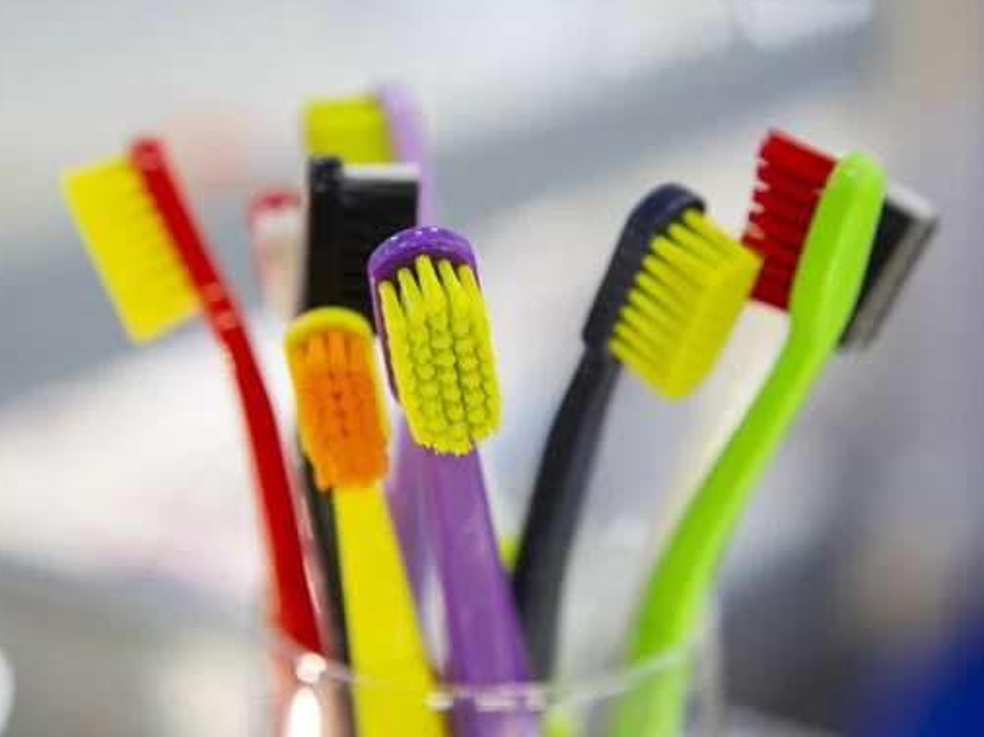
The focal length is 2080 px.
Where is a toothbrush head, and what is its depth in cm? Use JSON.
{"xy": [436, 337], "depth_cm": 23.4}
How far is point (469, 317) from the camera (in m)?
0.23
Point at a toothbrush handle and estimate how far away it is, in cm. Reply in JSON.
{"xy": [561, 506], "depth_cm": 27.5}
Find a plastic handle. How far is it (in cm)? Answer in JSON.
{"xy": [249, 399], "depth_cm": 27.1}
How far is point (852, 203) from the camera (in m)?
0.26
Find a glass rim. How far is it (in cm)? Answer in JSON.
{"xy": [502, 691], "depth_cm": 27.6}
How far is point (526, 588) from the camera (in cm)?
27.9
